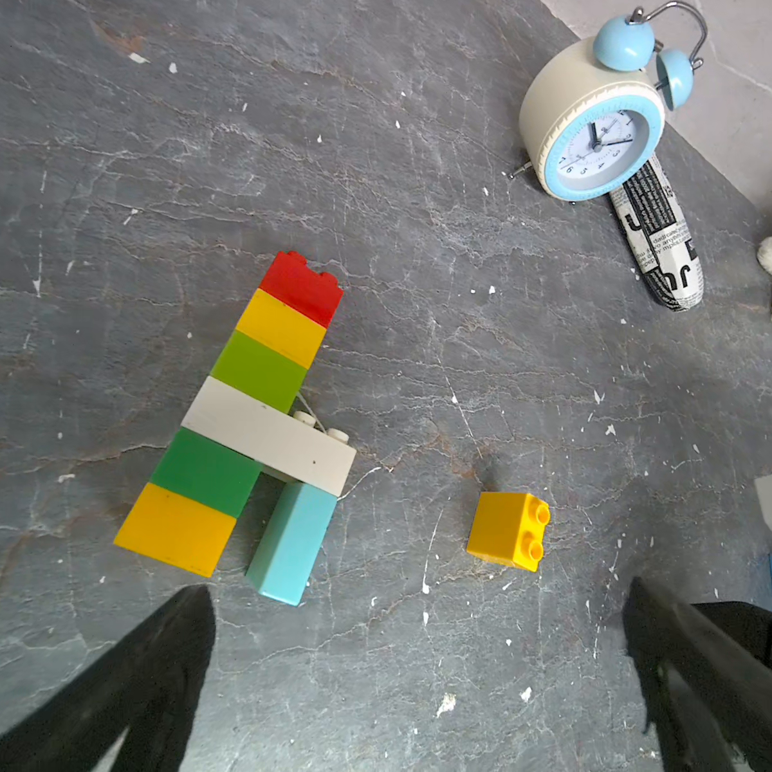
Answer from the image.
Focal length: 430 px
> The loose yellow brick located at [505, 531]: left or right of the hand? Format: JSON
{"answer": "right"}
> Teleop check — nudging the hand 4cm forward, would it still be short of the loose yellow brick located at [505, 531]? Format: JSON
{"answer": true}
